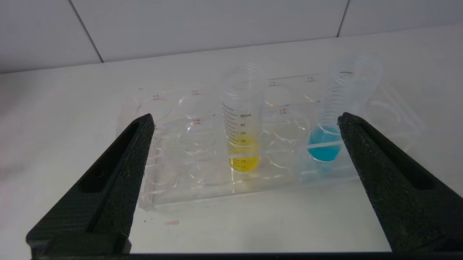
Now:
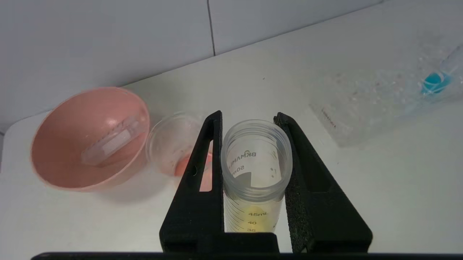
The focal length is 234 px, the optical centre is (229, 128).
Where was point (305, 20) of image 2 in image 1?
[220, 42]
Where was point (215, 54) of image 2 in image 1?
[102, 61]
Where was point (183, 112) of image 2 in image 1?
[12, 115]
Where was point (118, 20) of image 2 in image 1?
out of view
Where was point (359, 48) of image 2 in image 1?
[271, 85]
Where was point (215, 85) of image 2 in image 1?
[72, 93]
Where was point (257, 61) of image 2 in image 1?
[138, 77]
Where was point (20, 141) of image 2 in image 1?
out of view
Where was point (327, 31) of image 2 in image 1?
[243, 60]
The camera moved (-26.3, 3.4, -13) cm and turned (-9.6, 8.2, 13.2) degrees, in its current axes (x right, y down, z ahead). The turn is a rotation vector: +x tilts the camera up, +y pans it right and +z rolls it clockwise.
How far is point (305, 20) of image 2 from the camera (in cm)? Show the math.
Match in image 1: (220, 42)
Lens distortion: small
Corrected for the turn = (220, 42) rotated by (9.6, -8.2, -13.2) degrees = (158, 1)
Parallax in x = 158 - 305 = -147 px
Pixels from centre = 158 - 229 = -71 px
Depth = (focal length * move right - pixels from centre * move ahead) / parallax = (234 * (-26.3) - (-71) * (-13)) / (-147) = (-6154.2 - 923) / (-147) = -7077.2 / (-147) = 48.1 cm
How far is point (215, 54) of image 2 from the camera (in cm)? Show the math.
Match in image 1: (102, 61)
Lens distortion: small
Corrected for the turn = (102, 61) rotated by (9.6, -8.2, -13.2) degrees = (26, 48)
Parallax in x = 26 - 215 = -189 px
Pixels from centre = 26 - 229 = -203 px
Depth = (focal length * move right - pixels from centre * move ahead) / parallax = (234 * (-26.3) - (-203) * (-13)) / (-189) = (-6154.2 - 2639) / (-189) = -8793.2 / (-189) = 46.5 cm
